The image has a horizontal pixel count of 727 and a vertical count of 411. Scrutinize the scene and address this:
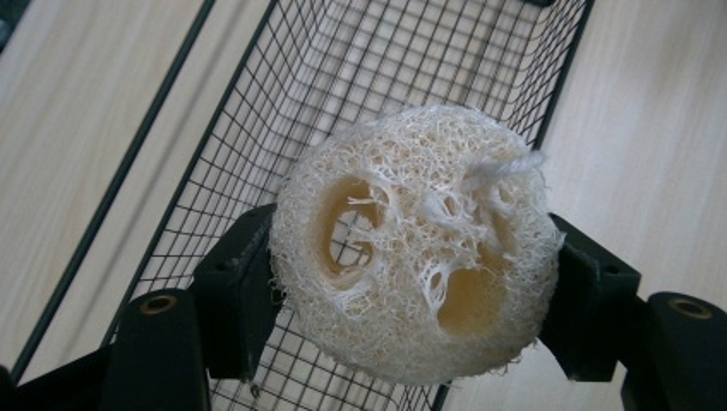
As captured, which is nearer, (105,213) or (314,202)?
(314,202)

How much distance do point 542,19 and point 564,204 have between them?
13.3 centimetres

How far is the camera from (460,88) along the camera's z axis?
0.256 m

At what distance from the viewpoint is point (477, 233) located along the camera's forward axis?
63 mm

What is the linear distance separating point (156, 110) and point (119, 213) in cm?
7.5

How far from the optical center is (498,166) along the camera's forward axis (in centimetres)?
6.0

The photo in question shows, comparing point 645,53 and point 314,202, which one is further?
point 645,53

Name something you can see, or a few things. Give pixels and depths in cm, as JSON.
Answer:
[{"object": "pale loofah slice", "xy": [415, 245], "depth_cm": 6.4}]

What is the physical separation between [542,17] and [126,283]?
1.116 ft

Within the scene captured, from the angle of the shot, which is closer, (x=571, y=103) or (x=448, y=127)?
(x=448, y=127)

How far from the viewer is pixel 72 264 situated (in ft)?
0.800

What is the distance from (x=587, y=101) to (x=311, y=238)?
260mm

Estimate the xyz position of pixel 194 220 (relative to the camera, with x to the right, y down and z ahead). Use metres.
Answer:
(-0.112, 0.009, 0.246)

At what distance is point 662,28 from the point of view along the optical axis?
0.260 meters

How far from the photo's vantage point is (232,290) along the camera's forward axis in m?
0.066

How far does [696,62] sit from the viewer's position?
25.7cm

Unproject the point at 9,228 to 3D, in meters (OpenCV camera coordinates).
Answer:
(-0.239, 0.015, 0.249)

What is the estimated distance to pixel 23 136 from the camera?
256mm
